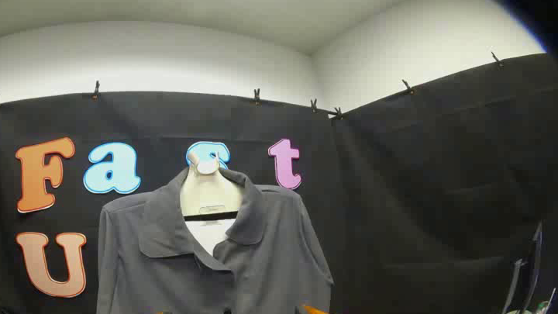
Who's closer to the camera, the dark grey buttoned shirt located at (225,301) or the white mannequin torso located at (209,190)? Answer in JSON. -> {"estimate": "dark grey buttoned shirt"}
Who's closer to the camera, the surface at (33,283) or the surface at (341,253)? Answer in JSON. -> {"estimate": "surface at (33,283)"}
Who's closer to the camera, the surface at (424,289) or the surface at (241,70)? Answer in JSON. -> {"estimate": "surface at (424,289)"}
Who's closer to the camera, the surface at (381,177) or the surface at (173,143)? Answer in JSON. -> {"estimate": "surface at (173,143)"}
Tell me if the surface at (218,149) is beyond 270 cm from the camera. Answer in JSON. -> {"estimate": false}
